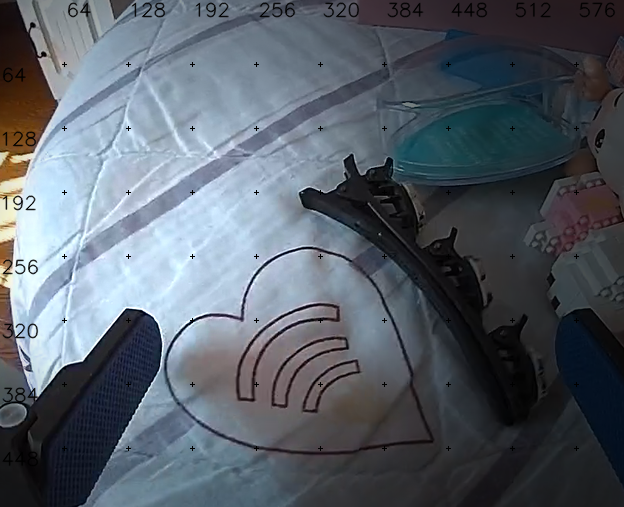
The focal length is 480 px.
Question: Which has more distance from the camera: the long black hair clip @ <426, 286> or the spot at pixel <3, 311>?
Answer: The spot at pixel <3, 311>, by depth.

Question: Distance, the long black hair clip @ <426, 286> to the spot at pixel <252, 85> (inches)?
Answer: My estimate is 4 inches.

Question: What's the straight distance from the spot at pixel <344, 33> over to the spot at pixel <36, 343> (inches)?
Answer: Best guess: 7 inches.

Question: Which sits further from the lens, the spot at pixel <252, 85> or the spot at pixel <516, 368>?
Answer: The spot at pixel <252, 85> is further away.

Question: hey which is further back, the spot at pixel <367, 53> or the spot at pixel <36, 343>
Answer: That's the spot at pixel <367, 53>.

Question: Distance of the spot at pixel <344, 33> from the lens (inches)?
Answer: Maybe 8 inches.

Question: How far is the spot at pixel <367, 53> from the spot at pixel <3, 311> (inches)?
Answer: 40 inches

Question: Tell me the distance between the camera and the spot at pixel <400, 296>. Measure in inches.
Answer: Estimated at 5 inches.

